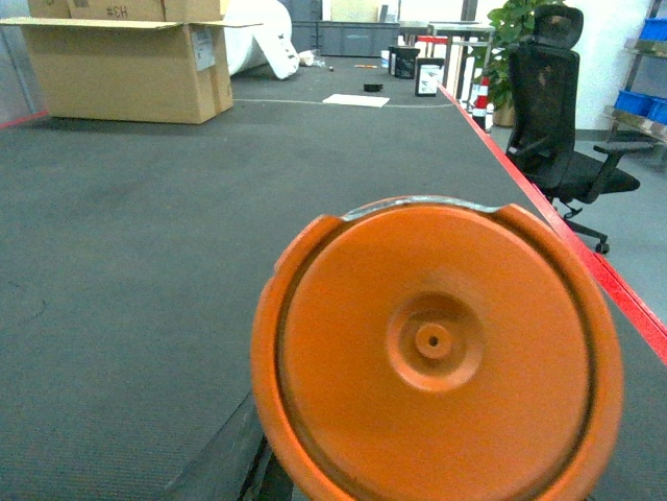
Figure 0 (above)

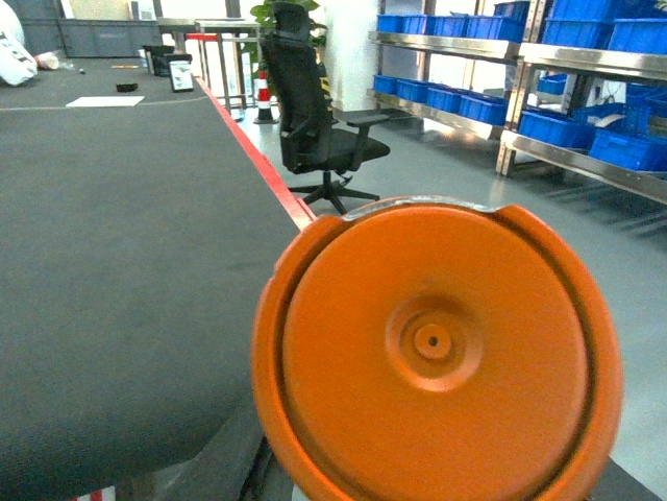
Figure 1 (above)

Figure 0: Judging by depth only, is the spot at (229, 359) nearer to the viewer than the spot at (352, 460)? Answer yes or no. no
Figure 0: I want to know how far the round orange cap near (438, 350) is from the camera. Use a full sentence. The round orange cap near (438, 350) has a depth from the camera of 0.071 metres.
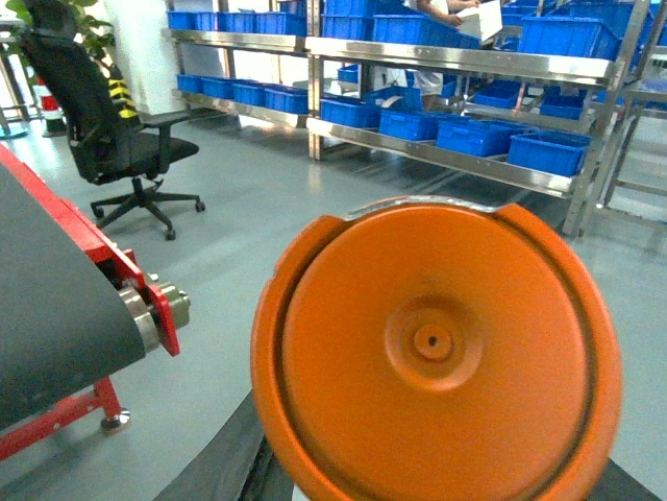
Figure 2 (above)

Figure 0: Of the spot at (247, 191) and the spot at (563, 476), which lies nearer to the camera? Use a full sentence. Comparing how far the spot at (247, 191) and the spot at (563, 476) are from the camera, the nearer is the spot at (563, 476).
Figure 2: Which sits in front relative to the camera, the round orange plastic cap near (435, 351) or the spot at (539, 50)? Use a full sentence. Of the two, the round orange plastic cap near (435, 351) and the spot at (539, 50), the one nearest the camera is the round orange plastic cap near (435, 351).
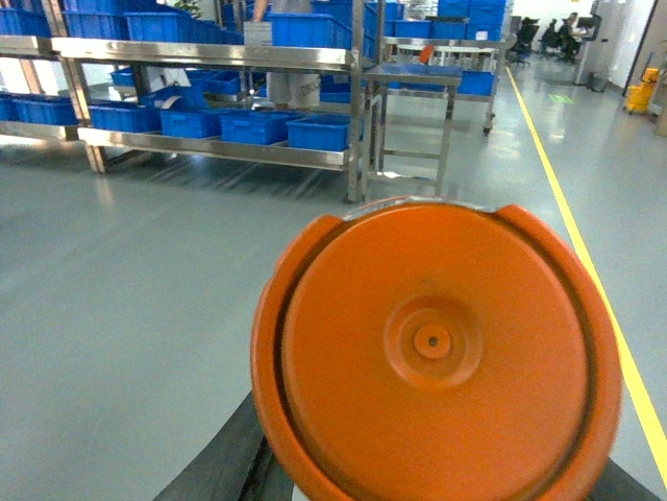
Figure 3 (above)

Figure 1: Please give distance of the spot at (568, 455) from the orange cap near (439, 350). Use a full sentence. From the spot at (568, 455) to the orange cap near (439, 350) it is 0.025 metres.
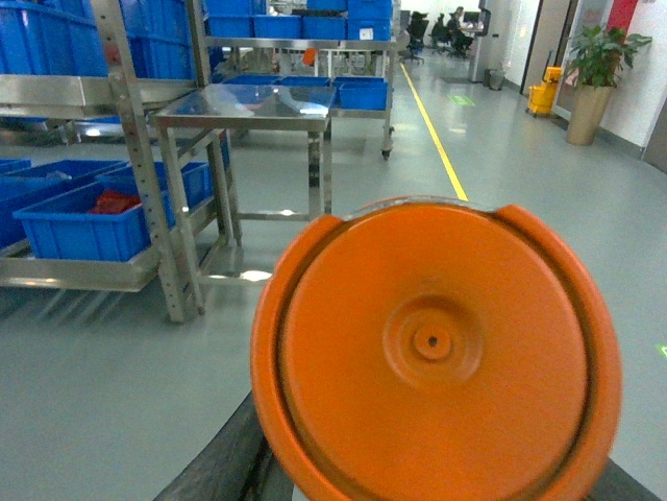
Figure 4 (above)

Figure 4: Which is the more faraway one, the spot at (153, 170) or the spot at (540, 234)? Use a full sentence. Between the spot at (153, 170) and the spot at (540, 234), the more distant from the lens is the spot at (153, 170).
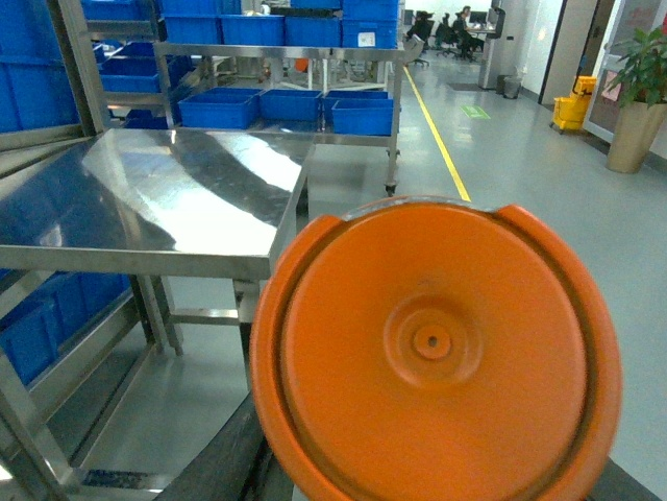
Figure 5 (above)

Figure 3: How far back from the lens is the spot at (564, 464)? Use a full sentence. The distance between the camera and the spot at (564, 464) comes out to 0.068 metres.
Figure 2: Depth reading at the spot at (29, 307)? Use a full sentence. The depth of the spot at (29, 307) is 0.463 metres.
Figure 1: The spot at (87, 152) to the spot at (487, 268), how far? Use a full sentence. The actual distance between the spot at (87, 152) and the spot at (487, 268) is close to 1.104 metres.
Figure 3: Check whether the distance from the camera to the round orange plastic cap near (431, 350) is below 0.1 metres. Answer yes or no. yes
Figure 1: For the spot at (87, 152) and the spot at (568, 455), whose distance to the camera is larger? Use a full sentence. In terms of distance to the camera, between the spot at (87, 152) and the spot at (568, 455) the larger belongs to the spot at (87, 152).
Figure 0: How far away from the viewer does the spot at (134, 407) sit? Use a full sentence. The spot at (134, 407) has a depth from the camera of 0.353 metres.
